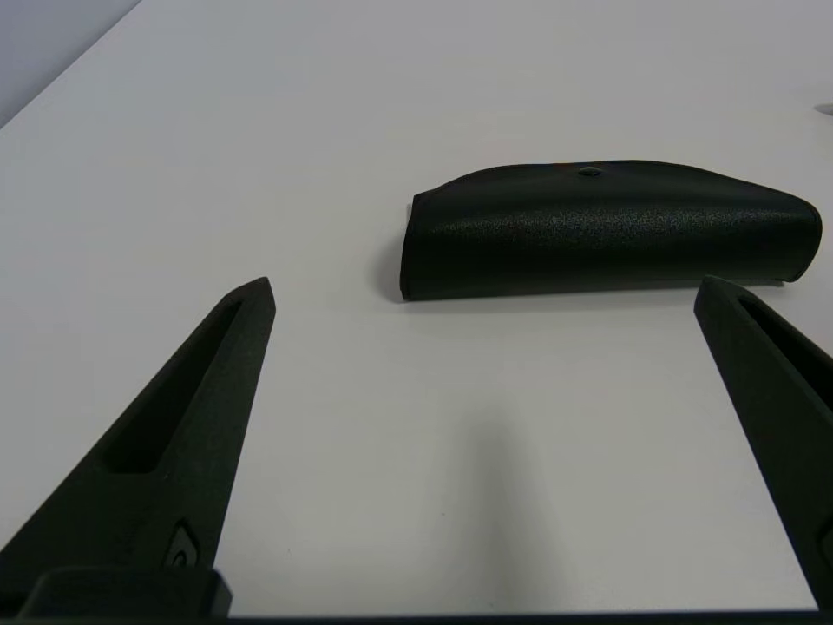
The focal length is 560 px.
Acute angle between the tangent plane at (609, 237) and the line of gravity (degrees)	42
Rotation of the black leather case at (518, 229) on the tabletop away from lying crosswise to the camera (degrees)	1
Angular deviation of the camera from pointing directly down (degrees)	44
